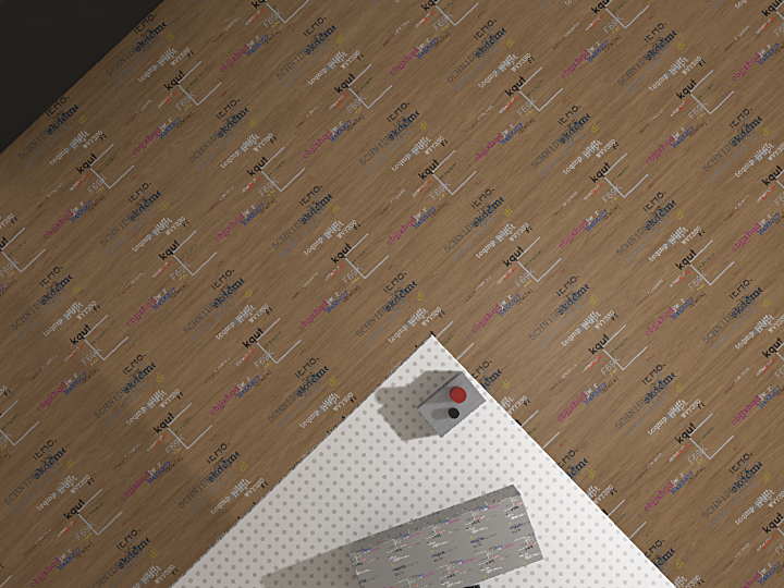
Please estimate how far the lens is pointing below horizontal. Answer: 87 degrees.
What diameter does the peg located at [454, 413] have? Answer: 0.014 m.
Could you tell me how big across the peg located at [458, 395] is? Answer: 0.020 m.
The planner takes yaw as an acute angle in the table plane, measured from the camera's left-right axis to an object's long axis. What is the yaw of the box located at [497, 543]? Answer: 20 degrees.
